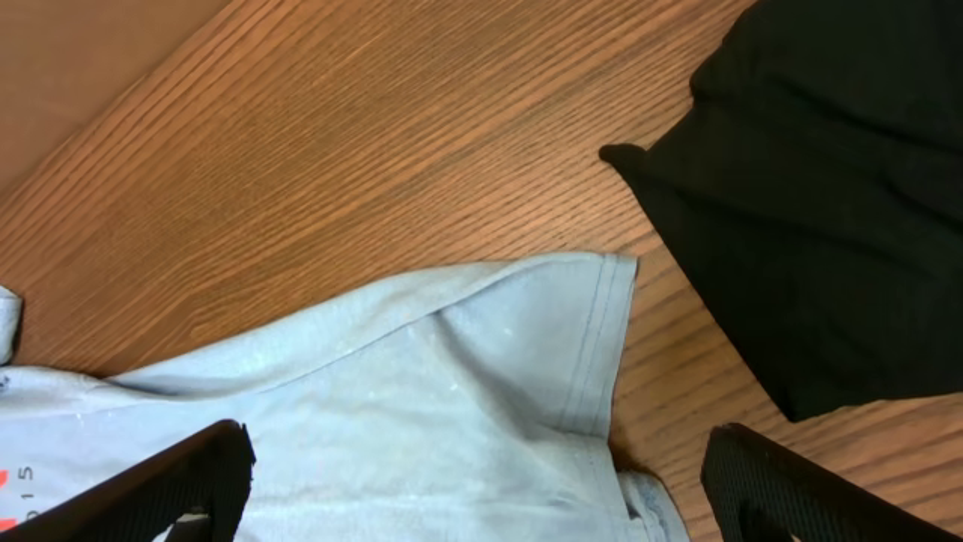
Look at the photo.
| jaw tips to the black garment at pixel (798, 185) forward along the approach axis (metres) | 0.13 |
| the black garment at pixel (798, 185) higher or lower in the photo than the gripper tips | higher |
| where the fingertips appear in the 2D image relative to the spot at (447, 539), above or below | above |
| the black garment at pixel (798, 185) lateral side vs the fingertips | right |
